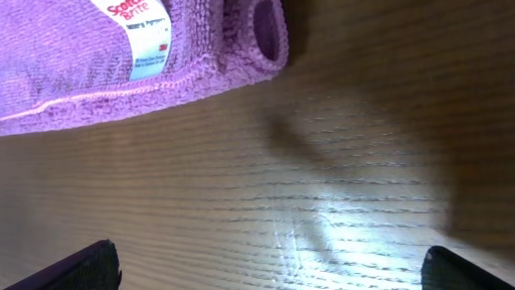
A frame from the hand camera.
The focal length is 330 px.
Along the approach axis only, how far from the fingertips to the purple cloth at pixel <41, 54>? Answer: 9.9 centimeters
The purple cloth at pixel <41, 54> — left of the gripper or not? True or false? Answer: true
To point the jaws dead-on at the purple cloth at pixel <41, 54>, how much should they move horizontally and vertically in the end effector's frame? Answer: left by 11.7 centimeters, up by 4.7 centimeters
